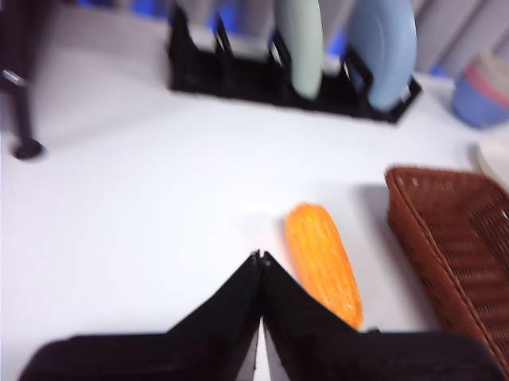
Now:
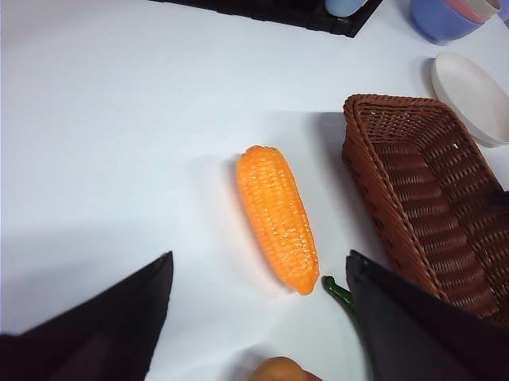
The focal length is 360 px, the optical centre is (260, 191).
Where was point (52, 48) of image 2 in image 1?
[148, 131]
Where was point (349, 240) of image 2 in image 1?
[397, 298]
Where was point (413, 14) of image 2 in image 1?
[455, 107]
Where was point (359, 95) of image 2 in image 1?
[398, 164]
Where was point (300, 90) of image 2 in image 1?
[346, 166]
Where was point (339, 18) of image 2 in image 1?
[381, 109]
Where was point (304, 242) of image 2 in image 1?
[347, 286]
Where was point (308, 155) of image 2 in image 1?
[354, 220]
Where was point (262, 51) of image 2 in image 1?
[312, 135]
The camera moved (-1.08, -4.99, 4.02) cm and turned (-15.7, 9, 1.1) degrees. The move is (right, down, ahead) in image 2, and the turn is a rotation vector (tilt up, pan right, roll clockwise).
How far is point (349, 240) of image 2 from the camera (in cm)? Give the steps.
In image 1: (397, 298)
Lens distortion: small
Without the rotation = (397, 298) rotated by (15.7, -9, -1.1) degrees = (332, 192)
Shift in y = 192 − 240 = -48 px
Pixels from centre = 192 − 191 = 1 px
Depth = (focal length × move down − pixels from centre × move ahead) / shift = (360 × (-4.99) − 1 × 4.02) / (-48) = (-1796.4 − 4.02) / (-48) = -1800.42 / (-48) = 37.5 cm
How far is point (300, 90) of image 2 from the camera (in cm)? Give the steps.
In image 1: (346, 166)
Lens distortion: small
Without the rotation = (346, 166) rotated by (15.7, -9, -1.1) degrees = (289, 63)
Shift in y = 63 − 90 = -27 px
Pixels from centre = 63 − 191 = -128 px
Depth = (focal length × move down − pixels from centre × move ahead) / shift = (360 × (-4.99) − (-128) × 4.02) / (-27) = (-1796.4 − (-514.56)) / (-27) = -1281.84 / (-27) = 47.5 cm
